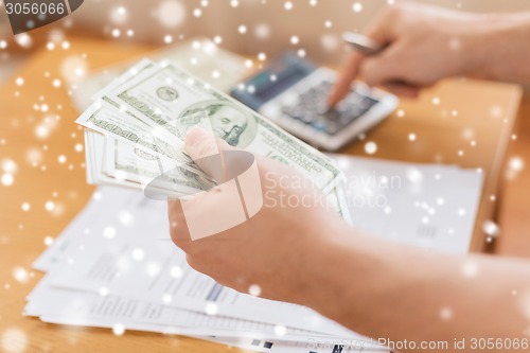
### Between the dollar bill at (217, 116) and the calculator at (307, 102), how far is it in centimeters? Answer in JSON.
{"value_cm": 16.5}

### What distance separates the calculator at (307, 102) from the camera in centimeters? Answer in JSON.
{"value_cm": 75.1}

